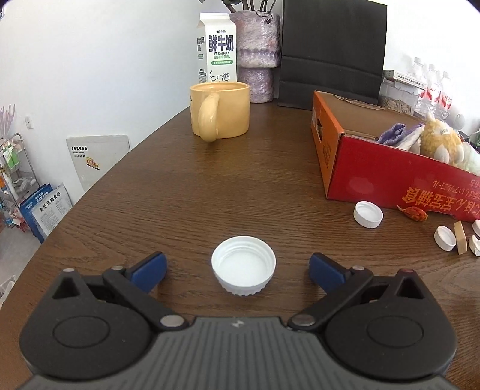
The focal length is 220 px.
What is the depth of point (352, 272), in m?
0.093
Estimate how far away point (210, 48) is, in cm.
39.5
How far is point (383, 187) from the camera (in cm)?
18.8
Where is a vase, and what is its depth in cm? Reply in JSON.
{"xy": [256, 57], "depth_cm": 43.8}
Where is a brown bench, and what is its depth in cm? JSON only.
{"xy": [240, 180], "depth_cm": 24.2}
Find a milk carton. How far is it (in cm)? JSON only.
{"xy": [217, 49], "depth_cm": 40.2}
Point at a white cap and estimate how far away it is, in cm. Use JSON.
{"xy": [244, 265], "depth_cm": 13.9}
